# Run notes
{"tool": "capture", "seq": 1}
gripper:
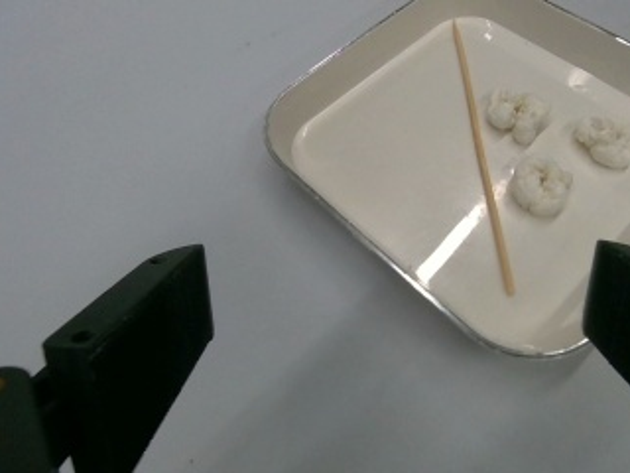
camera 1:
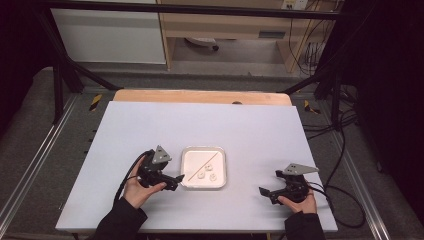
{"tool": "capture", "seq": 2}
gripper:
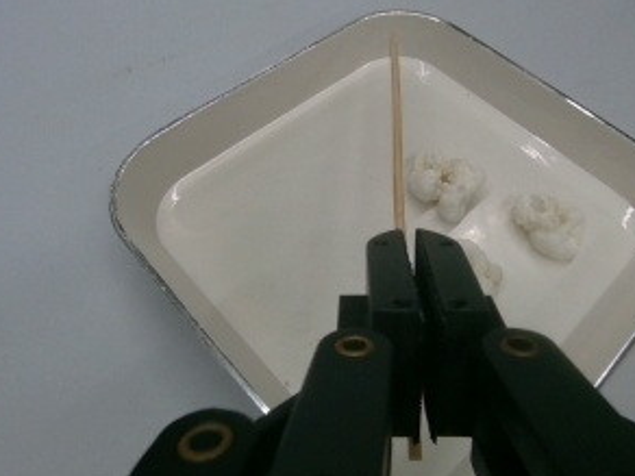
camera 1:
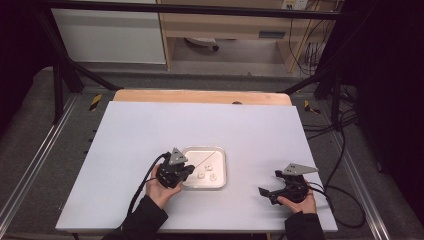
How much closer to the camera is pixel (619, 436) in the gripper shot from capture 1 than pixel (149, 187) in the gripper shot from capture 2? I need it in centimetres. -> 3.7 cm
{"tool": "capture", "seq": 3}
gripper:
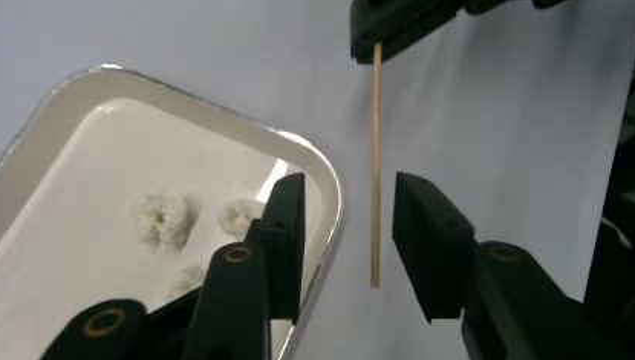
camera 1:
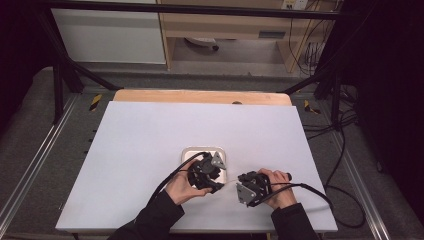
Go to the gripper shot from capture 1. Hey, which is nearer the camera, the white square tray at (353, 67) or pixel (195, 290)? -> Pixel (195, 290)
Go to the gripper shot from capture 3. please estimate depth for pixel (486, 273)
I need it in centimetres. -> 6.3 cm
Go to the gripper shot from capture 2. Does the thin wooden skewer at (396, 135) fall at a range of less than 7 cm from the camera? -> No
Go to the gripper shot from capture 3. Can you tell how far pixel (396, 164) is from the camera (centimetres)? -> 17.1 cm
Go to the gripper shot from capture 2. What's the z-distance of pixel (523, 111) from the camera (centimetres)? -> 18.0 cm
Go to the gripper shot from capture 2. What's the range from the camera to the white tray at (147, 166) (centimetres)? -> 16.0 cm
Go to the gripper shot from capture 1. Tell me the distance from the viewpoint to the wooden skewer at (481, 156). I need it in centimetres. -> 17.5 cm
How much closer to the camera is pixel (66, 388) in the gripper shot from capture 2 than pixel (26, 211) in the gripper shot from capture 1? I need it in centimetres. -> 5.4 cm
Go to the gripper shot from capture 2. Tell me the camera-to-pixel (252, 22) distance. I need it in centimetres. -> 22.1 cm
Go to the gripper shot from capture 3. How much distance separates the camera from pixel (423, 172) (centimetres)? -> 17.0 cm
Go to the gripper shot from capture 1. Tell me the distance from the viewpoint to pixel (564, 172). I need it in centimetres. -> 15.6 cm
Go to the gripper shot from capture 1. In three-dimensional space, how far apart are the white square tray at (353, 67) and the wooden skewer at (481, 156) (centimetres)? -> 7.2 cm
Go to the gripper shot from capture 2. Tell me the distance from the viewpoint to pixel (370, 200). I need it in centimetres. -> 16.6 cm
